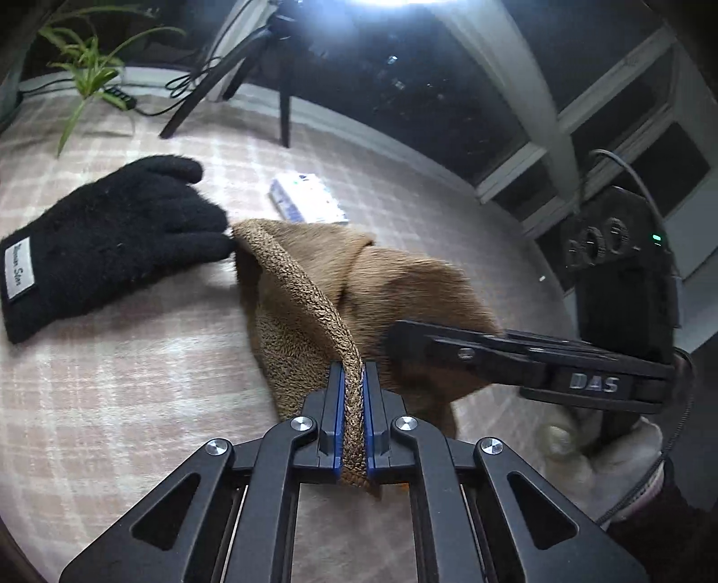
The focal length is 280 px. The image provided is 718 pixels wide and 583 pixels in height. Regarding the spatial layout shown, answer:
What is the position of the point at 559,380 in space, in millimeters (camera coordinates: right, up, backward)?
(70, -28, -71)

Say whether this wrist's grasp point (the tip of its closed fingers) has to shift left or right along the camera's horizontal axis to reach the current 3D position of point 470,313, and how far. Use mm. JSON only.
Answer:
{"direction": "right", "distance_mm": 64}

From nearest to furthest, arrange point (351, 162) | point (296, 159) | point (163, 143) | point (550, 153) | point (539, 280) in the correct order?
point (163, 143), point (296, 159), point (351, 162), point (550, 153), point (539, 280)

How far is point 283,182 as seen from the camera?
24.1 centimetres

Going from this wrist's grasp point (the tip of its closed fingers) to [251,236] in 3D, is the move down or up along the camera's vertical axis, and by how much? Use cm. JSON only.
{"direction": "up", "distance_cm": 7.1}

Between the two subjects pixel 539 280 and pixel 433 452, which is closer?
pixel 433 452

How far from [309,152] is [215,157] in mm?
151

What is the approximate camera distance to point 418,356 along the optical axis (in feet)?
0.42

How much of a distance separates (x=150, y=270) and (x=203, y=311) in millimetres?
49

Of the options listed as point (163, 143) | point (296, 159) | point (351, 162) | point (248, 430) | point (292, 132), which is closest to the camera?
point (248, 430)

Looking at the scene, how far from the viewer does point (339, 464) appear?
6.9 centimetres

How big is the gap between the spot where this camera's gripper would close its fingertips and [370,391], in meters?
0.03

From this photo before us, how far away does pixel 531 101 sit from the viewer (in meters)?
0.45

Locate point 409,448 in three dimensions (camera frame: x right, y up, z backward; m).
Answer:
(0.016, -0.045, -0.072)

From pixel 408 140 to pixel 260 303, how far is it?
0.59 m

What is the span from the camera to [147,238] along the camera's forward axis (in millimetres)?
124

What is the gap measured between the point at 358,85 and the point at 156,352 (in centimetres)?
52.0

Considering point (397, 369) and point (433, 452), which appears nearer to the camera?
point (433, 452)

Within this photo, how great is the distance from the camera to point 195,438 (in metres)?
0.12

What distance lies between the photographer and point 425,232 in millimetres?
428

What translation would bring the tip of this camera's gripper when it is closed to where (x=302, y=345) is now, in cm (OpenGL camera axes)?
(-2.6, 1.1, -0.8)

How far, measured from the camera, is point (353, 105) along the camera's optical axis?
0.44 m

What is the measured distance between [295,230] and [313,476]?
0.15m

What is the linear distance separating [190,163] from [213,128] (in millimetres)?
159

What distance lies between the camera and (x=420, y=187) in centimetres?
54.0

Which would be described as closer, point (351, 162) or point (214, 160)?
point (214, 160)

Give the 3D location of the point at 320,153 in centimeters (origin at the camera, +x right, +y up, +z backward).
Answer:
(-4.9, 21.3, -36.7)
